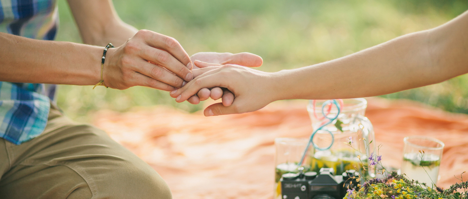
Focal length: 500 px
How wide do my fingers need to spread to hold the clear glass tumbler @ (422,158), in metres? It measures about 0.086 m.
What's the span of the beaded bracelet @ (102,65) along its longest direction, in metres? About 0.073 m, I think.
The clear glass tumbler @ (422,158) is how far from the camera, in metres? It's 0.845 m away.
